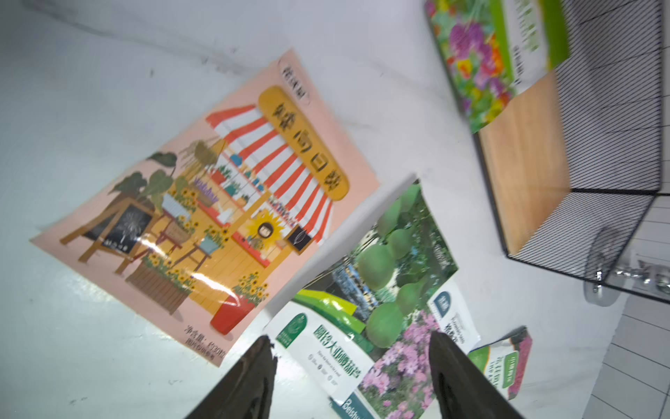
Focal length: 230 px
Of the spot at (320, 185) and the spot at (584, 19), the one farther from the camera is the spot at (584, 19).
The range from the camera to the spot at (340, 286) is 8 in.
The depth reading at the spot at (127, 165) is 5 in.
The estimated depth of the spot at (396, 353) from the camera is 10 in.
